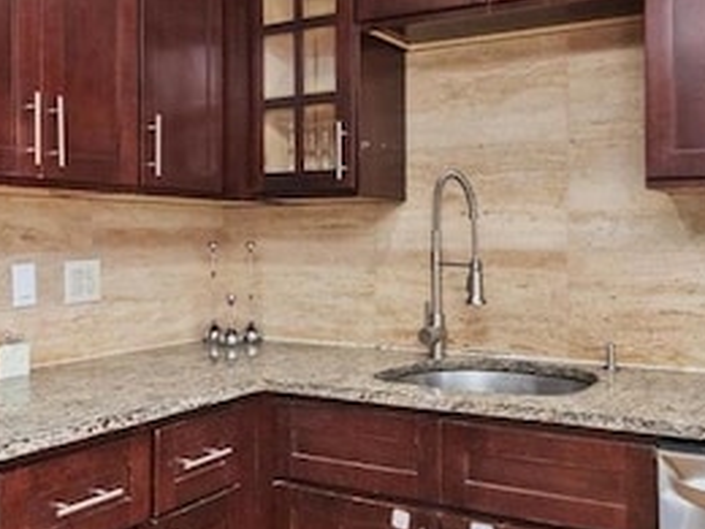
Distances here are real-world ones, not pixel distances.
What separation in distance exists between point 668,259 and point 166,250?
1.61m

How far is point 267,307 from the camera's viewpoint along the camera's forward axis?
3029 mm

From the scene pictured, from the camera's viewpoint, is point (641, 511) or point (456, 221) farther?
point (456, 221)

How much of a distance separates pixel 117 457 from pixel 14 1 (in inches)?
42.2

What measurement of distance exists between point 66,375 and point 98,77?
812 millimetres

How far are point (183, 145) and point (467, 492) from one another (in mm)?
1267

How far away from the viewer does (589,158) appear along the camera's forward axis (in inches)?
95.3

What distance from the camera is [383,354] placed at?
2737 mm

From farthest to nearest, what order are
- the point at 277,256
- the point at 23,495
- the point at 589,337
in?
the point at 277,256 > the point at 589,337 > the point at 23,495

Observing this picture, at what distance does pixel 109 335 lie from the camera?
263 centimetres

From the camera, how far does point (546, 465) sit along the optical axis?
6.17 feet

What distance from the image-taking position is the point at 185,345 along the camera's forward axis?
2.89m

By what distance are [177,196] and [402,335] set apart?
864 millimetres

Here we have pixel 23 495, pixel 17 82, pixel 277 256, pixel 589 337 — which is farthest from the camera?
pixel 277 256

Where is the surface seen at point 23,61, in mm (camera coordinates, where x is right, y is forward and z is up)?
(-779, 1939, 483)

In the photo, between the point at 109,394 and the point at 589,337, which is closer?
the point at 109,394

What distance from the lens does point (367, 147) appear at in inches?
99.4

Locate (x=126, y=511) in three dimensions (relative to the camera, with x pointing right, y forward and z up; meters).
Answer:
(-0.50, 1.85, -0.54)

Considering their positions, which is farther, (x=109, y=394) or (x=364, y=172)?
(x=364, y=172)

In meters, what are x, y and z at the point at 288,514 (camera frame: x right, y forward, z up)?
(-0.17, 2.24, -0.66)

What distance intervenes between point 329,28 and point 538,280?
997mm

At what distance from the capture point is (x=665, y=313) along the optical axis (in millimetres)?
2320

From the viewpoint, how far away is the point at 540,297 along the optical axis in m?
2.51
